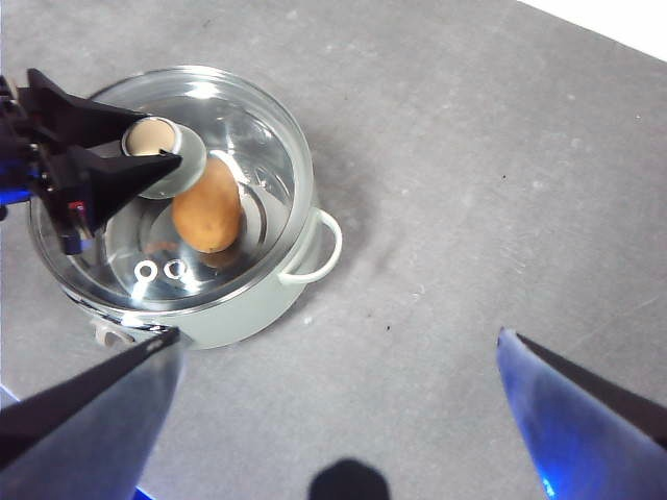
The distance separating the pot at (251,314) and the orange-brown potato at (206,204) is roughly 110 millimetres.
Seen from the camera, the orange-brown potato at (206,204) lies at a depth of 435 millimetres.
Relative to the camera, the pot at (251,314) is deeper than the spot at (13,105) by 126 millimetres.
Comparing how far the spot at (413,294) and the spot at (53,33) are from the camera, the nearer is the spot at (413,294).
As far as I can tell, the spot at (21,94) is 319 millimetres from the camera.
